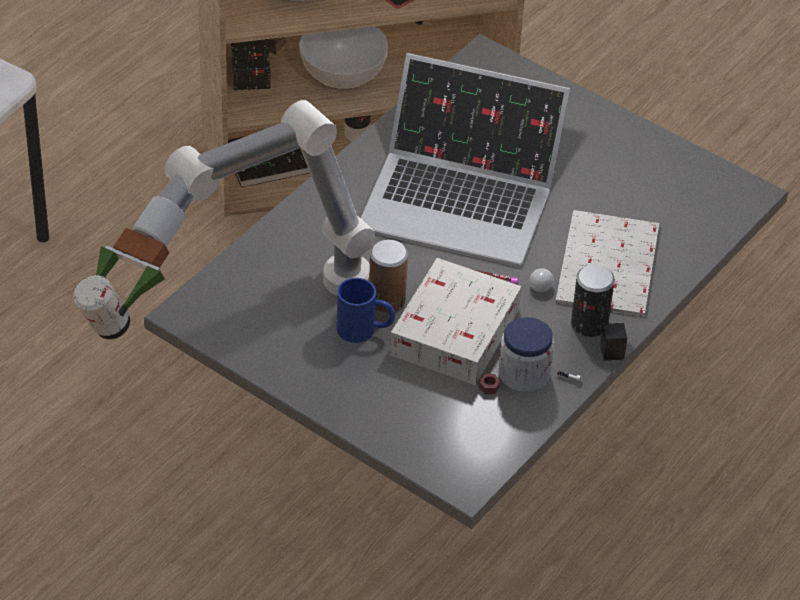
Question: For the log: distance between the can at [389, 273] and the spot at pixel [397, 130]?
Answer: Looks like 1.4 feet.

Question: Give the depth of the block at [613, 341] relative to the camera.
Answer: About 13.7 feet from the camera.

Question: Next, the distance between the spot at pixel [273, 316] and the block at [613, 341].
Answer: I'd say 2.0 feet.

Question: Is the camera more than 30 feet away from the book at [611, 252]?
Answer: nope

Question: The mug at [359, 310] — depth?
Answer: Roughly 13.7 feet from the viewpoint.

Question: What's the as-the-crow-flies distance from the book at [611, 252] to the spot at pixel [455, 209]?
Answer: I get 1.0 feet.

